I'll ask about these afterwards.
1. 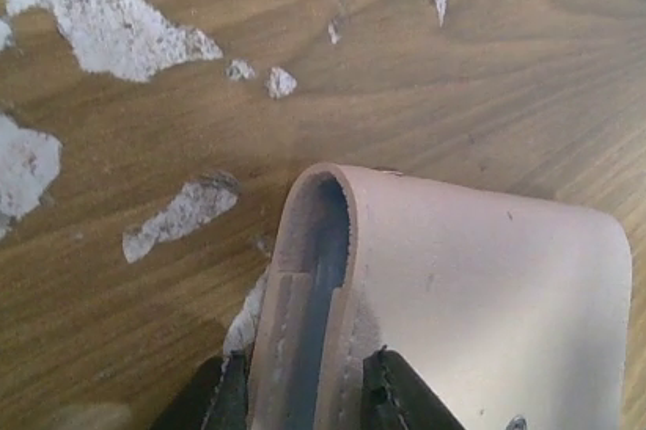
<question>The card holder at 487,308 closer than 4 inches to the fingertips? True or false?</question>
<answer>True</answer>
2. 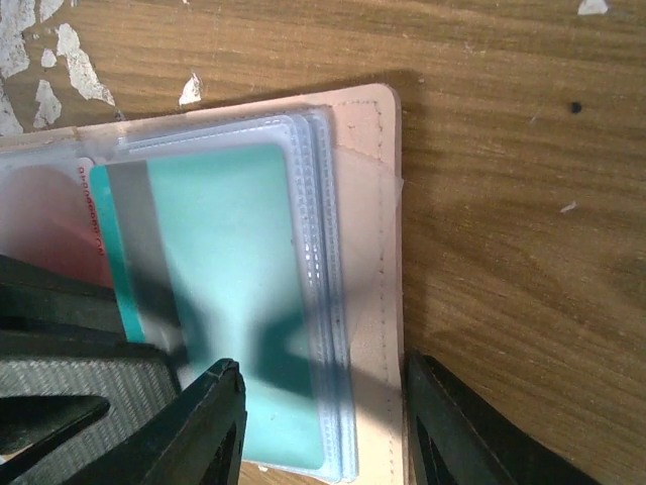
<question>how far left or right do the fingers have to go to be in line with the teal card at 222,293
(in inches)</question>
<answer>Left by 1.0 inches</answer>
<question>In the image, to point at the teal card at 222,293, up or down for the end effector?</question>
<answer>Up</answer>
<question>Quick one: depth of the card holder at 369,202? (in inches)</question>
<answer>Approx. 3.4 inches</answer>
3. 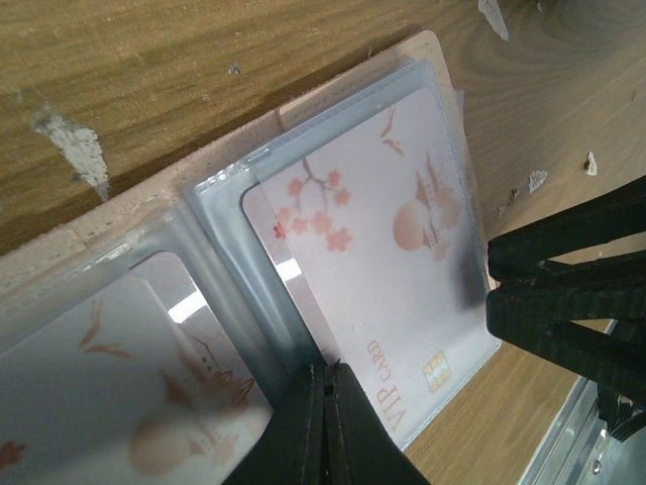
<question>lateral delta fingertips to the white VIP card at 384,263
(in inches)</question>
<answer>Right by 0.6 inches</answer>
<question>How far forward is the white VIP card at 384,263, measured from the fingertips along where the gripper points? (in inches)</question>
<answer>Approx. 0.6 inches</answer>
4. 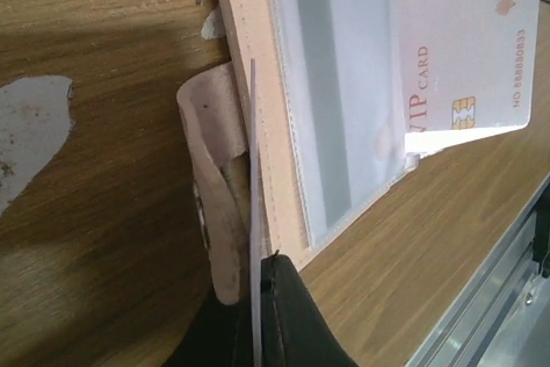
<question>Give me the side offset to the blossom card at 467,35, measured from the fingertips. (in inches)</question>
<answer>Right by 2.6 inches</answer>
